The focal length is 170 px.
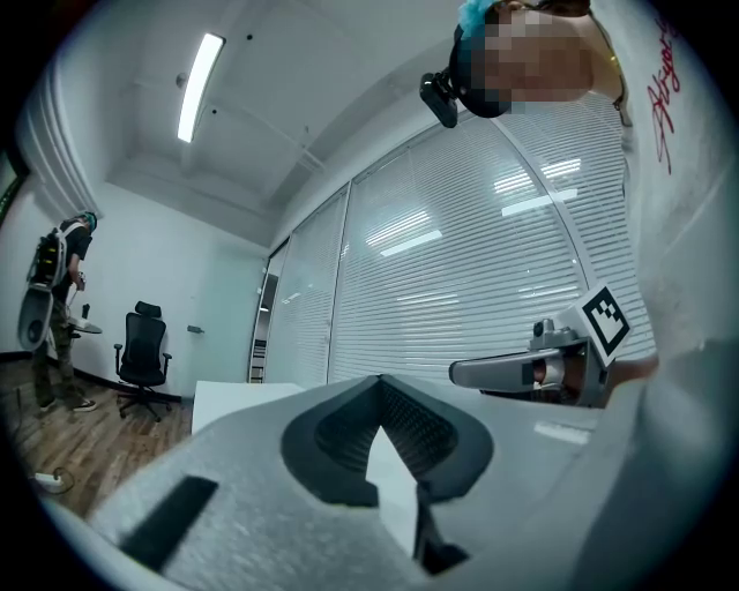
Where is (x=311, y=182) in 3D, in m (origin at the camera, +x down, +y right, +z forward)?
(-1.657, -0.979, 2.218)

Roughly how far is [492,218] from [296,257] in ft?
5.654

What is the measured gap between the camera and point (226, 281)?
2.104m

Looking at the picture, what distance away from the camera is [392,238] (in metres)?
0.881

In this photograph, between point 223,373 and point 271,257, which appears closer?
point 223,373

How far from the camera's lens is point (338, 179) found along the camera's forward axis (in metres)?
1.542

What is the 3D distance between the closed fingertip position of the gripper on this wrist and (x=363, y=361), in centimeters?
73.2

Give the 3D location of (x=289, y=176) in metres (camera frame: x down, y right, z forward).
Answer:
(-1.974, -1.463, 2.369)

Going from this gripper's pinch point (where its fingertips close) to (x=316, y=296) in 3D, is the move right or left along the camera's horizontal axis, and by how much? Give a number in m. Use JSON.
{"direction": "left", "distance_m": 0.437}

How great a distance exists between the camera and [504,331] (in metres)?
0.465

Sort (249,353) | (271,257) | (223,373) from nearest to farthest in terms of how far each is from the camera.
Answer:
(223,373)
(249,353)
(271,257)

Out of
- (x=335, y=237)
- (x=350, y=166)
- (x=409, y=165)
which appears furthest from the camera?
(x=350, y=166)

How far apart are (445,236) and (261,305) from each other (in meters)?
2.818

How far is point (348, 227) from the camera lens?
1.174 meters

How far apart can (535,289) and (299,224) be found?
2220mm

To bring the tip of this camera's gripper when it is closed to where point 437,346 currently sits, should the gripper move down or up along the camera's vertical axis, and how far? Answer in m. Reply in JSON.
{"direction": "down", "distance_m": 0.139}

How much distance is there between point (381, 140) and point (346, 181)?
1.660ft

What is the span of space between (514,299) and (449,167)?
73.8cm

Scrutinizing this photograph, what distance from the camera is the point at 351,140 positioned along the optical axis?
1767mm

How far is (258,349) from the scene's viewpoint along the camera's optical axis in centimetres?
232.0

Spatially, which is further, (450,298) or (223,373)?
(223,373)

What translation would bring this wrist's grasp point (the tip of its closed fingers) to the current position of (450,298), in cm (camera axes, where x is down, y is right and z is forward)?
(-3.8, 26.4, 49.9)

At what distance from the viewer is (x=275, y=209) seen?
289.6cm

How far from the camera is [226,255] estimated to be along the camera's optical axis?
213.6 cm

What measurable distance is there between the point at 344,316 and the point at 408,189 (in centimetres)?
81.5

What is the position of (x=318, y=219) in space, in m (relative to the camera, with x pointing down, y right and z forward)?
(-0.755, -0.597, 1.620)

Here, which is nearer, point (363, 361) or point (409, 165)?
point (363, 361)
